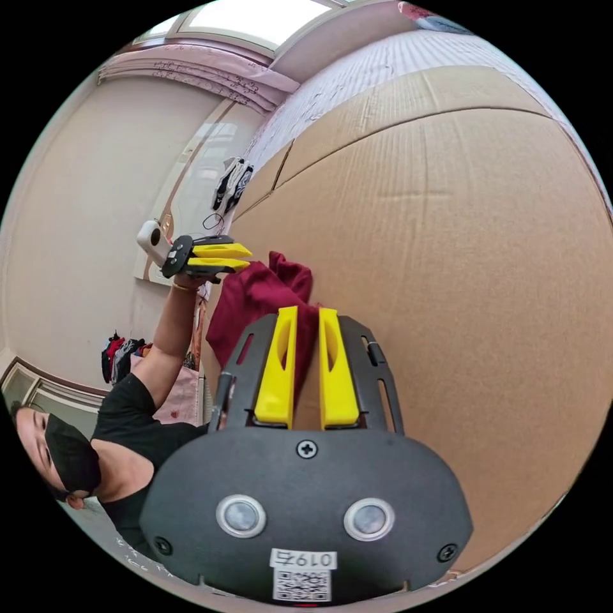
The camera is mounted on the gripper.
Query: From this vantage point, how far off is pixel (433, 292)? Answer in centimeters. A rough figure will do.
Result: 17 centimeters.
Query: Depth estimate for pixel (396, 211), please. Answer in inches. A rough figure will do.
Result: 9 inches.
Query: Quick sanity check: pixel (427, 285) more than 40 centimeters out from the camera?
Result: No.
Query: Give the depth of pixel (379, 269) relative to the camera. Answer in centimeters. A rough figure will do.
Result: 23 centimeters.
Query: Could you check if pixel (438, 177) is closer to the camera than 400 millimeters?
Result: Yes.
